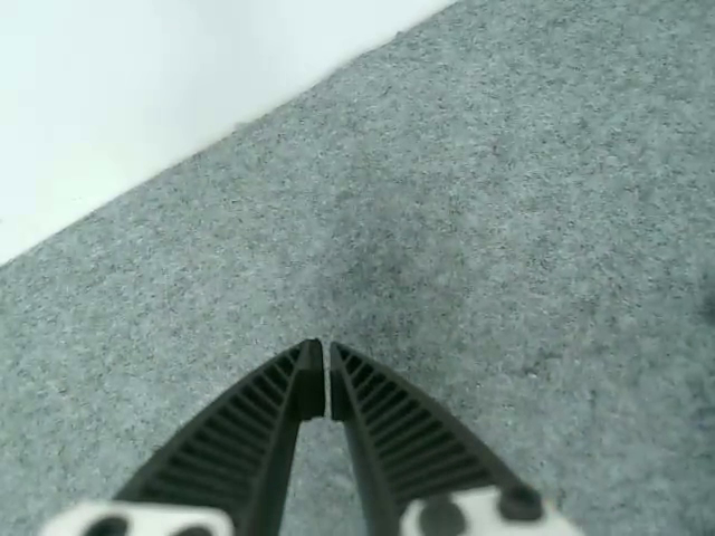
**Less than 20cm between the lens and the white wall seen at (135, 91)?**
No.

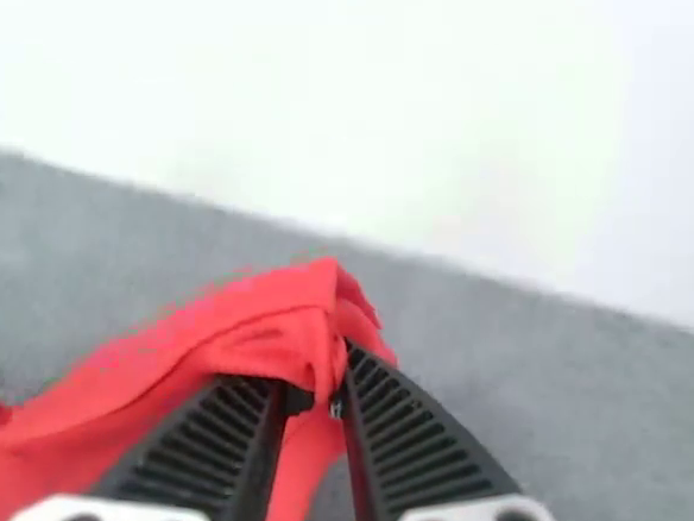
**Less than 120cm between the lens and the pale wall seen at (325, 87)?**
Yes.

